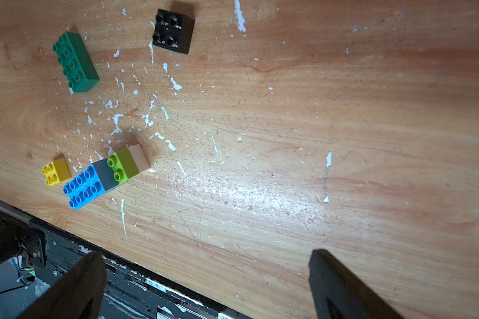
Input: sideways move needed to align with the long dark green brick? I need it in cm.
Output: left 16.4 centimeters
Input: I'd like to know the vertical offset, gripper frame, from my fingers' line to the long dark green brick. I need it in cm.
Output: up 3.8 centimeters
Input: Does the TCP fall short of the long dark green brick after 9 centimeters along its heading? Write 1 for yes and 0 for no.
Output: 1
